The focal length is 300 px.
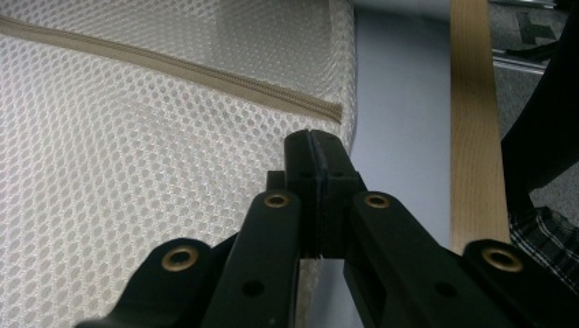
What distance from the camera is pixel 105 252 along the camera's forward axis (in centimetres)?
9.4

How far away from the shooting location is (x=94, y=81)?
0.405 feet

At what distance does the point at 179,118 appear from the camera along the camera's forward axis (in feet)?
0.381

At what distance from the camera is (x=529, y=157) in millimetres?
273

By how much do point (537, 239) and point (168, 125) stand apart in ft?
0.784

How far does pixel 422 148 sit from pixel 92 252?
127mm

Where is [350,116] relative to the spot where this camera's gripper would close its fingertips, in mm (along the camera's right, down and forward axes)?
(15, -21, 10)

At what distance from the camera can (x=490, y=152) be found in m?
0.140

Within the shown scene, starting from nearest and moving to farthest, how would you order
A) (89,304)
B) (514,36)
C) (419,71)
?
(89,304), (419,71), (514,36)

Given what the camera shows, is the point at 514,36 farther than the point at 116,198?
Yes

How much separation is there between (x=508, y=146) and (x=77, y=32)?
351mm

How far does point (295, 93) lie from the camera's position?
122 millimetres

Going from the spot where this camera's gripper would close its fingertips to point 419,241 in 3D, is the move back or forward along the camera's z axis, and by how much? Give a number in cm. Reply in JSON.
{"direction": "back", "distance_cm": 5.1}

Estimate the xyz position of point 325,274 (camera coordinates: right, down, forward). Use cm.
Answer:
(1.1, 3.4, 9.2)

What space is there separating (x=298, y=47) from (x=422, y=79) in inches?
2.42

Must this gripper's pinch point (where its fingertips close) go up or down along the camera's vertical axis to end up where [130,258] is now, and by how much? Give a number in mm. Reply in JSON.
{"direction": "down", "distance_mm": 28}

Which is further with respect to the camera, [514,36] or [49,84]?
[514,36]

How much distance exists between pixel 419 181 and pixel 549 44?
140.8 centimetres

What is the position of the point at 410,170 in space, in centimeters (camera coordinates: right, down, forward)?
(4.8, 0.2, 11.8)

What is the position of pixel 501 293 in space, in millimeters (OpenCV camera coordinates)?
(37, 23, 51)

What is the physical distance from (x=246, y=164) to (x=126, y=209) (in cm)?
4.4

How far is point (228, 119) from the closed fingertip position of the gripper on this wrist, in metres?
0.038

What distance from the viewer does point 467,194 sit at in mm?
129

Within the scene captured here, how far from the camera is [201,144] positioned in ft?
0.367

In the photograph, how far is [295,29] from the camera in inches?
5.85

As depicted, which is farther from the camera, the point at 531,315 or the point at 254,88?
the point at 254,88

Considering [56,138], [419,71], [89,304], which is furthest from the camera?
[419,71]
